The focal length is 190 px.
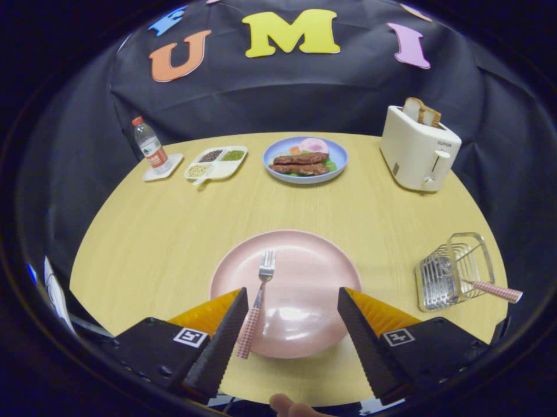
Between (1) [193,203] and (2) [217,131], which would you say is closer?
(1) [193,203]

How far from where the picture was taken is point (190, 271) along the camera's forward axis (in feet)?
0.871

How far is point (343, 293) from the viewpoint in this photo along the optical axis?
126 millimetres

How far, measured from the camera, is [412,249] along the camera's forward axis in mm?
251

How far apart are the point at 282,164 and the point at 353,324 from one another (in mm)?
376

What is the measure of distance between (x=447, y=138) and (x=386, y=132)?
205mm

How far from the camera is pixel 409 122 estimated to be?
0.263 metres

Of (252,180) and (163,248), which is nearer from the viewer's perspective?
(163,248)

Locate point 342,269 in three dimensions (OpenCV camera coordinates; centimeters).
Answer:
(8.7, 9.7, 23.7)

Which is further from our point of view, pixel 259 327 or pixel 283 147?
pixel 283 147

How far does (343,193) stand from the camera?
0.367 m

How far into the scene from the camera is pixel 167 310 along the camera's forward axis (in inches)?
8.32

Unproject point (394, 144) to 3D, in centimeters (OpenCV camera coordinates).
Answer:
(27.0, -17.9, 35.7)

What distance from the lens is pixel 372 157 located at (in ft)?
1.482

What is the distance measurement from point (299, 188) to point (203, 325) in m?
0.345

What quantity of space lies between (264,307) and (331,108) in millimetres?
709

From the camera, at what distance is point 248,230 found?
32.3 centimetres

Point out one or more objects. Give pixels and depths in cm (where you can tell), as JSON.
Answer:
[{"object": "holder", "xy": [453, 272]}, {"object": "plate", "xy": [322, 272], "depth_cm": 24.4}, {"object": "fork", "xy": [257, 298], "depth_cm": 21.9}]
